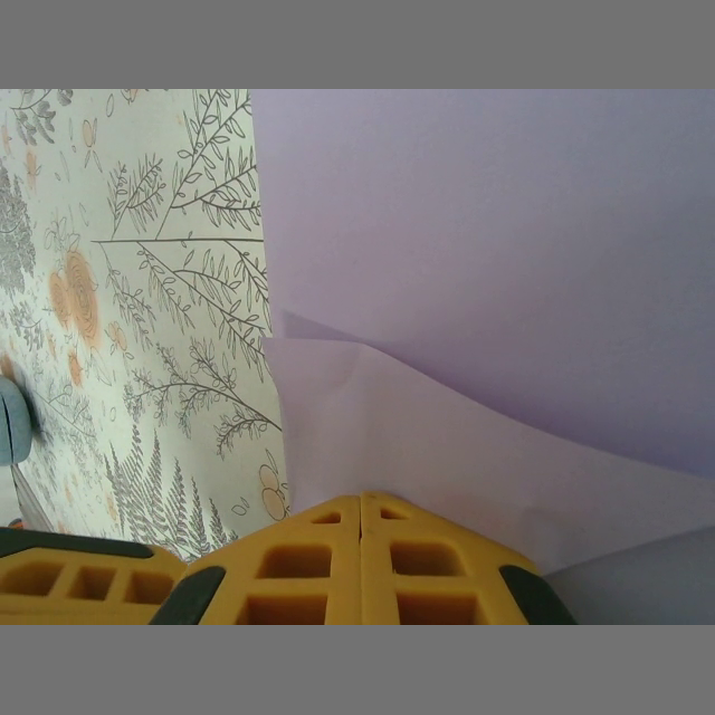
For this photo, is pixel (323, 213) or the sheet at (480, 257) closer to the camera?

The sheet at (480, 257)

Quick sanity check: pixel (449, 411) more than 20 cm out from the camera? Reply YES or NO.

NO

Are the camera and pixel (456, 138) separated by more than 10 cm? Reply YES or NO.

NO

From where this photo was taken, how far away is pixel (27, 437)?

35.4 cm

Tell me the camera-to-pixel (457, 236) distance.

6.7 cm

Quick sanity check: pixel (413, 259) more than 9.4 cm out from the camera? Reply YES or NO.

NO

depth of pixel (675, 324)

5.0 cm

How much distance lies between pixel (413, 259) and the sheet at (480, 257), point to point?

1.2 cm

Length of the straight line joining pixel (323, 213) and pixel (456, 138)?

3.1 cm

